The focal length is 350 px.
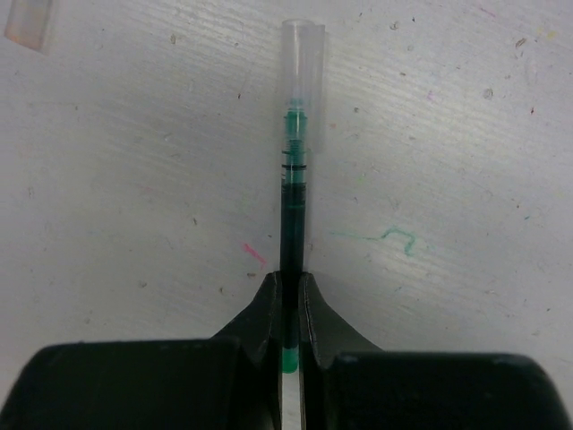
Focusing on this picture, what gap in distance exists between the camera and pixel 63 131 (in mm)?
142

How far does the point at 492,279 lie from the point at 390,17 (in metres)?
0.111

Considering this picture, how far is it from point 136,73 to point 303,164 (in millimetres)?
73

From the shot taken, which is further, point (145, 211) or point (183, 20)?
point (145, 211)

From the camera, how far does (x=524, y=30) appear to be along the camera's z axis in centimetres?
12.1

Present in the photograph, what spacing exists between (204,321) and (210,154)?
76mm

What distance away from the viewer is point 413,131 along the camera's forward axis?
13.3 cm

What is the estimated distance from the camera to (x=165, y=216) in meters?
0.149

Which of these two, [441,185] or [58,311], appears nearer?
[441,185]

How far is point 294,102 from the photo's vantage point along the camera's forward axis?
133mm

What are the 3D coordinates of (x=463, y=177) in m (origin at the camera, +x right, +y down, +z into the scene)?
(0.066, -0.017, 0.136)

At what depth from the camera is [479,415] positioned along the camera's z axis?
0.031 meters

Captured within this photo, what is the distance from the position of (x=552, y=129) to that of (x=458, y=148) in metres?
0.034

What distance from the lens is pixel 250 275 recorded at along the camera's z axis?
0.154 meters

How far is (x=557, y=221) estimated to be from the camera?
0.138 meters

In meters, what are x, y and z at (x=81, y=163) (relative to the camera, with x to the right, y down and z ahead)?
(-0.088, -0.024, 0.145)

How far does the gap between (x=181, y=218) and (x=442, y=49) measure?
4.71 inches

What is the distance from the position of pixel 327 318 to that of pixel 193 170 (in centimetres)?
8.2

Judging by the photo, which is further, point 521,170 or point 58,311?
point 58,311

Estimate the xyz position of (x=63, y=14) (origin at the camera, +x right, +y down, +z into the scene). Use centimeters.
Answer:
(-8.7, -7.7, 13.1)

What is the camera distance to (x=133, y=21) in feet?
0.425
